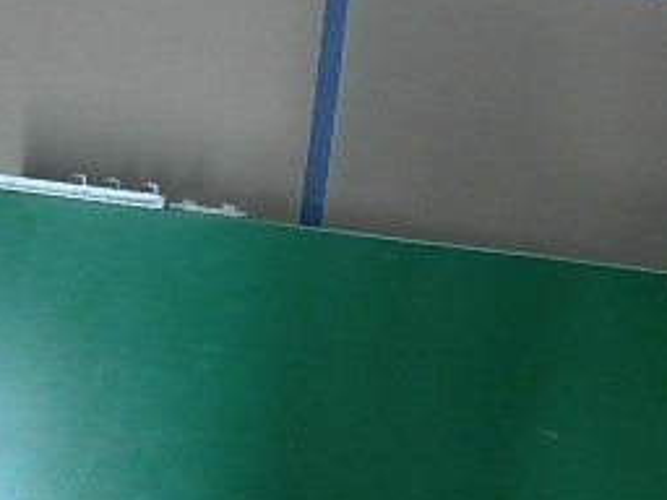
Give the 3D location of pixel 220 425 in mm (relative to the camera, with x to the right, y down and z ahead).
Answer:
(-44, 68, 466)

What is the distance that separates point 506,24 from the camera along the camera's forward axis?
0.555m

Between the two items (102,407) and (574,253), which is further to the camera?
(574,253)

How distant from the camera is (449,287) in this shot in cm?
47.6

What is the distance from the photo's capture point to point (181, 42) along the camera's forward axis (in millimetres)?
541

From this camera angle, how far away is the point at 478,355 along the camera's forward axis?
0.476 meters

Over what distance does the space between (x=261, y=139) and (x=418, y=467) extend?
0.165m

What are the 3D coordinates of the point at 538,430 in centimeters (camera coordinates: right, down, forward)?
(7.9, 7.0, 47.6)

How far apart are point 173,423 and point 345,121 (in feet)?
0.539

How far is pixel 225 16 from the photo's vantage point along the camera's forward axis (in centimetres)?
54.3

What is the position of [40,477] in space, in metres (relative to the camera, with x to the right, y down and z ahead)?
(-0.113, 0.088, 0.457)

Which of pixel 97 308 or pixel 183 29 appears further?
pixel 183 29

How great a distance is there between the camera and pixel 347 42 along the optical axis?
54.8 cm

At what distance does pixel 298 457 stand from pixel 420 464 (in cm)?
4.8

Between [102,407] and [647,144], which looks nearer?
[102,407]

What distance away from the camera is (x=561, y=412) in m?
0.477

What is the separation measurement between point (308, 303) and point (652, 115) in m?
0.194

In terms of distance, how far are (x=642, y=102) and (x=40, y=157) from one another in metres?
0.272

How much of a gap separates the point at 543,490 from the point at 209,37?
243mm

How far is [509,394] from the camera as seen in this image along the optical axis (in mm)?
476

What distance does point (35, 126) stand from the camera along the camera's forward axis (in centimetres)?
53.3
